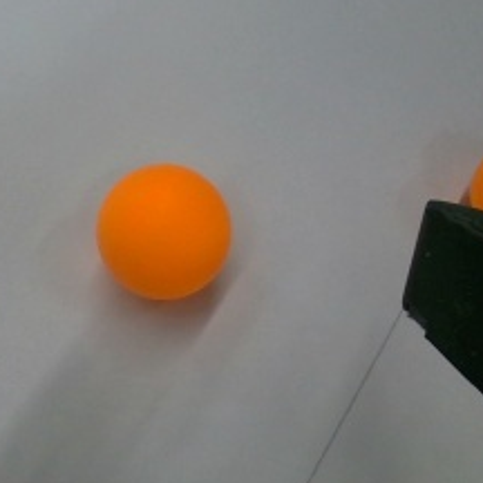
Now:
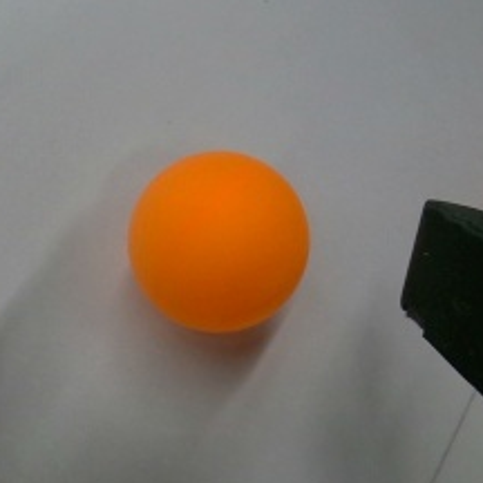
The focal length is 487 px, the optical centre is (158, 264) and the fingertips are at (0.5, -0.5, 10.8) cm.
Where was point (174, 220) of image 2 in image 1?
[128, 215]
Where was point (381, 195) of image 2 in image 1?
[308, 197]
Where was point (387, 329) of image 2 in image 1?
[312, 300]
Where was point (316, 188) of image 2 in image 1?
[255, 194]
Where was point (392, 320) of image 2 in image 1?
[316, 294]
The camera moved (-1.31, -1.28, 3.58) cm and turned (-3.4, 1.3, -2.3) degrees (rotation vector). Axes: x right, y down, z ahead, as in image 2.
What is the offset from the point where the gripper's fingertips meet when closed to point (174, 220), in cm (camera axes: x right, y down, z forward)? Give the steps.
In image 1: (128, 215)
Lens distortion: small
Without the rotation = (128, 215) rotated by (3.4, -1.3, 2.3) degrees = (119, 184)
Parallax in x = 119 - 174 = -55 px
Pixels from centre = 119 - 158 = -39 px
Depth = (focal length × move right - pixels from centre × move ahead) / parallax = (487 × (-1.31) - (-39) × 3.58) / (-55) = (-637.97 - (-139.62)) / (-55) = -498.35 / (-55) = 9.1 cm
Right of the camera = (x - centre x) × depth / focal length = (174 - 158) × 9.1 / 487 = 0.3 cm
Down from the camera = (y - centre y) × depth / focal length = (220 - 264) × 9.1 / 487 = -0.8 cm
From the fingertips = (right, down, depth) - fingertips = (0.3, -0.8, 9.1) - (0.5, -0.5, 10.8) = (-0.2, -0.3, -1.7) cm
Between the fingers? yes
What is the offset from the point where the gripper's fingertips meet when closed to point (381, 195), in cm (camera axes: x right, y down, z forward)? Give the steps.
In image 1: (308, 197)
Lens distortion: small
Without the rotation = (308, 197) rotated by (3.4, -1.3, 2.3) degrees = (301, 174)
Parallax in x = 301 - 381 = -80 px
Pixels from centre = 301 - 158 = 143 px
Depth = (focal length × move right - pixels from centre × move ahead) / parallax = (487 × (-1.31) - 143 × 3.58) / (-80) = (-637.97 - 511.94) / (-80) = -1149.91 / (-80) = 14.4 cm
Right of the camera = (x - centre x) × depth / focal length = (381 - 158) × 14.4 / 487 = 6.6 cm
Down from the camera = (y - centre y) × depth / focal length = (195 - 264) × 14.4 / 487 = -2.0 cm
From the fingertips = (right, down, depth) - fingertips = (6.6, -2.0, 14.4) - (0.5, -0.5, 10.8) = (6.1, -1.5, 3.6) cm
Between the fingers? no
